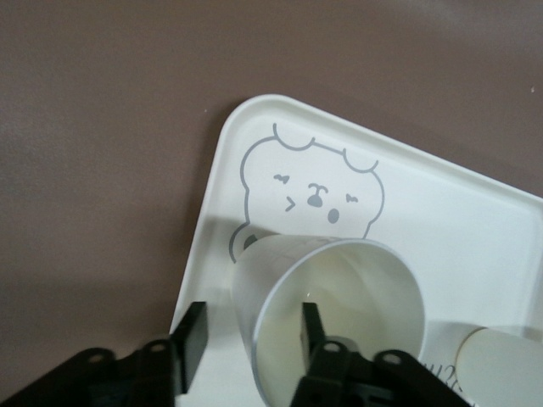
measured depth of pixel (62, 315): 165 mm
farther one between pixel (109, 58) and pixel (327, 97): pixel (327, 97)
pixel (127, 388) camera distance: 103 mm
